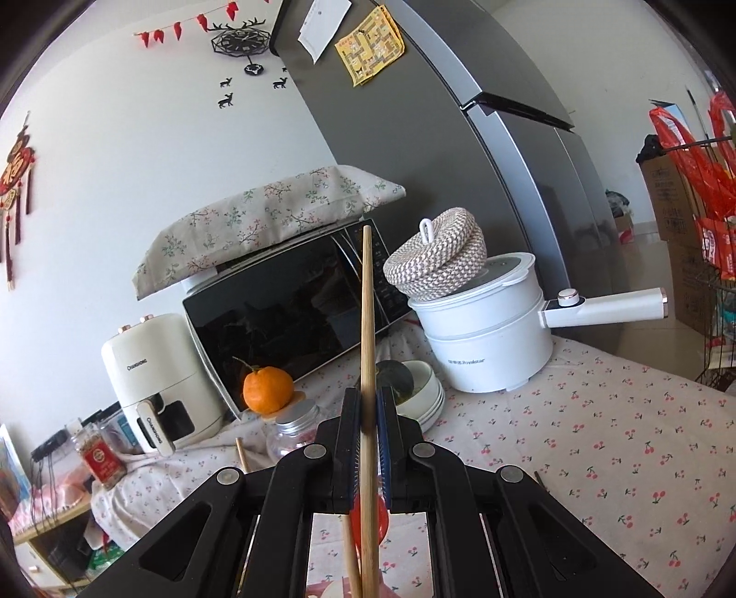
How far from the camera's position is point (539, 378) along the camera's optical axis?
0.40m

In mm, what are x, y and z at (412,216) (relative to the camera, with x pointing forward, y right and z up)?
(749, 119, 300)

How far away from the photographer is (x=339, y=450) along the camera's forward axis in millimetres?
78

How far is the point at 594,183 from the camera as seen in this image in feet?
2.34

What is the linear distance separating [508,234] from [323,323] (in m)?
0.44

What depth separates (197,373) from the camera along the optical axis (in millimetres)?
537

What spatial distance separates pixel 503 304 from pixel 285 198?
1.449ft

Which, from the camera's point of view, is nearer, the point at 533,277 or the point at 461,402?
the point at 533,277

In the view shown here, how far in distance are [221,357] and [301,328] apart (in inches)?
6.62

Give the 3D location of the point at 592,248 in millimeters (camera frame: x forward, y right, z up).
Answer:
(580, 606, 205)

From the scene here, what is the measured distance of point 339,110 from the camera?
735 mm

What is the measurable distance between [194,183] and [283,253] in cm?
54.6

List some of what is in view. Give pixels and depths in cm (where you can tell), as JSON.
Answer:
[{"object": "air fryer", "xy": [157, 382], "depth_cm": 44.8}, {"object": "white electric pot", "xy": [488, 341], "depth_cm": 38.1}, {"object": "microwave", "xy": [285, 313], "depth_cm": 53.5}, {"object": "wooden chopstick", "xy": [367, 322]}]

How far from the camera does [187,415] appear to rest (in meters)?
0.48

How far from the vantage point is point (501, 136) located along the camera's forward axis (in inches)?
16.87

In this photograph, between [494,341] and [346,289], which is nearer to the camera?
[494,341]

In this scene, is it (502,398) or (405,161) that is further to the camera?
(405,161)

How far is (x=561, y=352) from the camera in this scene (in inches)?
16.44
